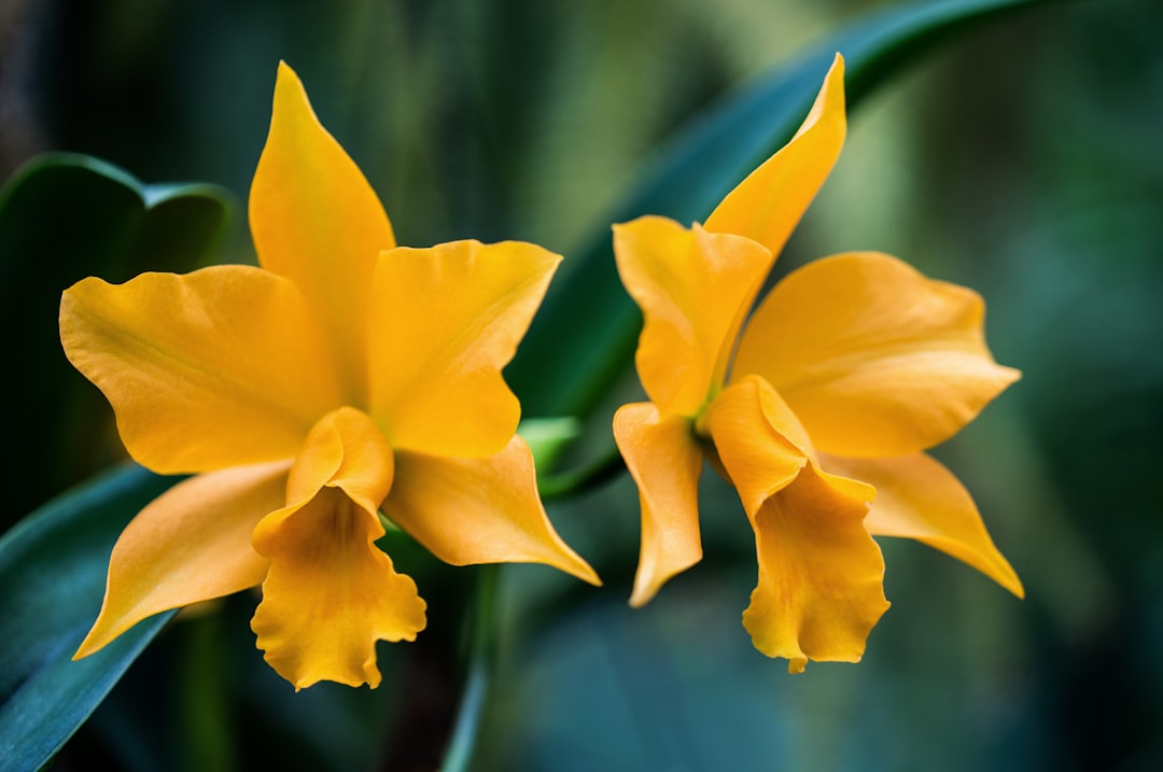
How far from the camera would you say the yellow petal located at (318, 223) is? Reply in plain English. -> The yellow petal located at (318, 223) sits 21.6 centimeters from the camera.
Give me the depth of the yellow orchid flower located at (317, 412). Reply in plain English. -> The yellow orchid flower located at (317, 412) sits 22.4 centimeters from the camera.
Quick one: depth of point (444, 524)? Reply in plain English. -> The camera is separated from point (444, 524) by 20.8 centimeters.
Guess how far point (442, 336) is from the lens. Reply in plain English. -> Point (442, 336) sits 20.6 centimeters from the camera.
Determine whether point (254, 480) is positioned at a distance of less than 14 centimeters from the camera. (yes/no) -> no
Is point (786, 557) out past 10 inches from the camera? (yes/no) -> no
